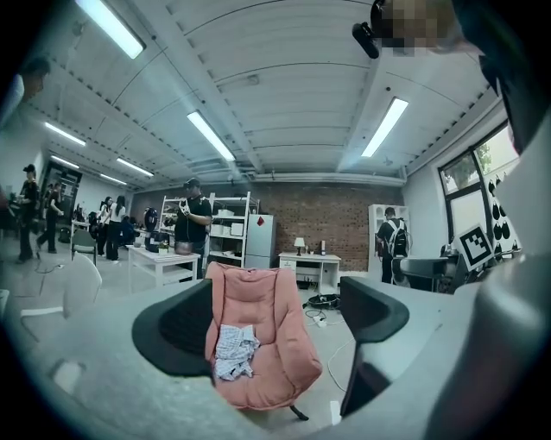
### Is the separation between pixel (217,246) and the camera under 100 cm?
No

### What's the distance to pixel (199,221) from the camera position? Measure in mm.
Somewhere near 1486 mm.

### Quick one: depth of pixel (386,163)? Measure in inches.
That's 75.8 in.

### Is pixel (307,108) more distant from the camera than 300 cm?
No

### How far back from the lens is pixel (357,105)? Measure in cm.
The camera is 128.3 cm from pixel (357,105).

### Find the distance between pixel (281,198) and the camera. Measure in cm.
About 334.2 cm from the camera.

